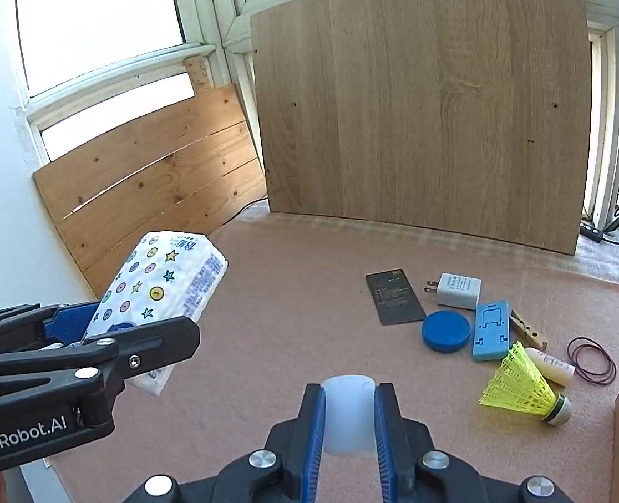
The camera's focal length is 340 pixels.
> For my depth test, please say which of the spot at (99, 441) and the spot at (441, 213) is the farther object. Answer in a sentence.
My answer is the spot at (441, 213).
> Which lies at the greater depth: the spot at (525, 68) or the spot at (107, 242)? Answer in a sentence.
I'd go with the spot at (107, 242).
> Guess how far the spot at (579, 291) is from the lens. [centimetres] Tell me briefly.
Maybe 31.9 centimetres.
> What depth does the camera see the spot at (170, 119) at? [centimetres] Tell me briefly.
57.0 centimetres, roughly.
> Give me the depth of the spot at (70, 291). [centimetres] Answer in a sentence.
That's 45.5 centimetres.
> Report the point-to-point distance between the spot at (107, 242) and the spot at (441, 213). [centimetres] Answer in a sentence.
The distance is about 53.3 centimetres.
